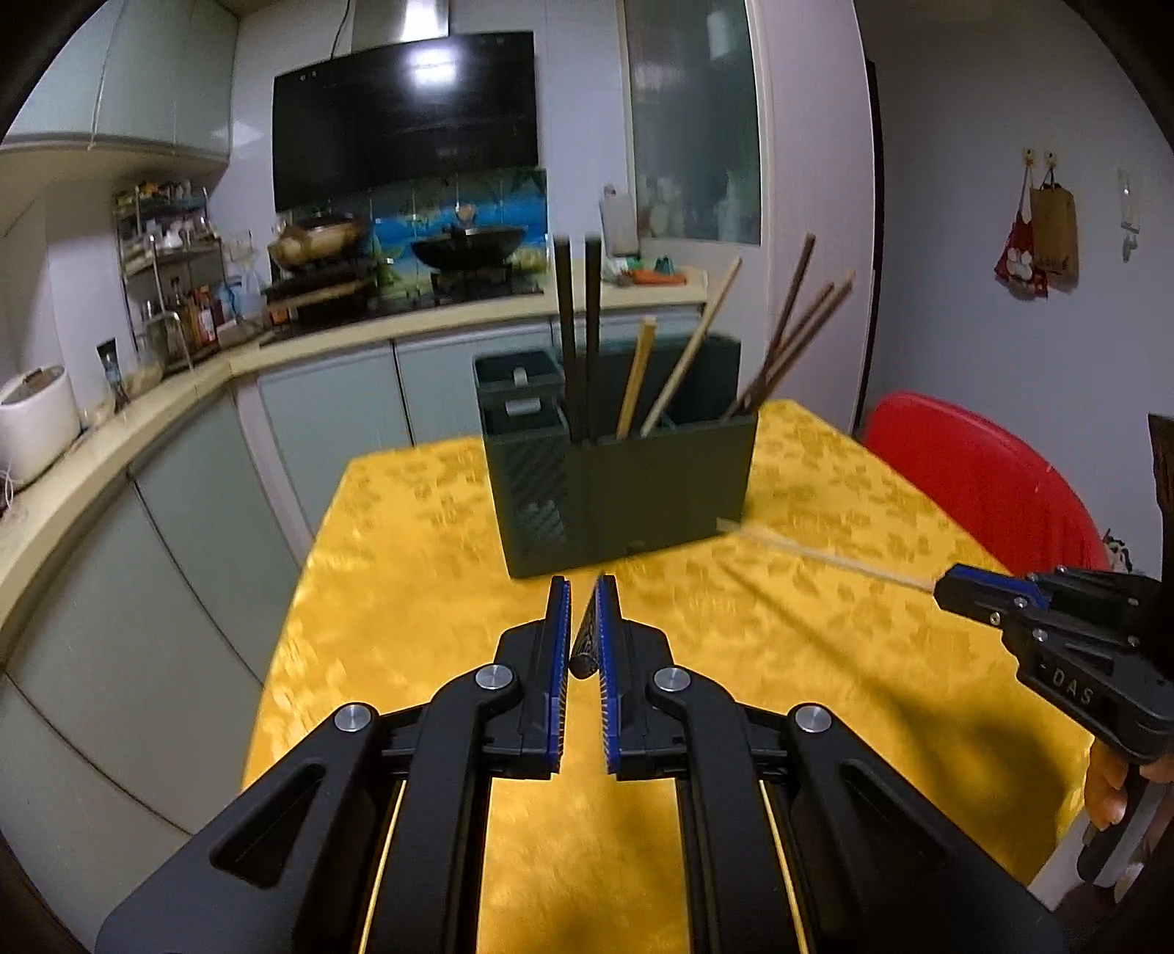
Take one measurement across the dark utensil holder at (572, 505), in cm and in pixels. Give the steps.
Actual size: about 16.8 cm
Edge pixels: (608, 344), (638, 553)
Apparent size = sqrt((638 - 608)^2 + (553 - 344)^2) = 211 px
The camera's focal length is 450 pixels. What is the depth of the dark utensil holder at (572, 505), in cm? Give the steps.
Depth = focal length * actual size / apparent size = 450 * 16.8 / 211 = 35.8 cm
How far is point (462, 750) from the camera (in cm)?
5.5
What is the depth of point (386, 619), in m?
0.32
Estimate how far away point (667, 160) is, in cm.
105.5
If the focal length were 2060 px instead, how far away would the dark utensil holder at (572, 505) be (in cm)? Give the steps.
Depth = focal length * actual size / apparent size = 2060 * 16.8 / 211 = 164.0 cm
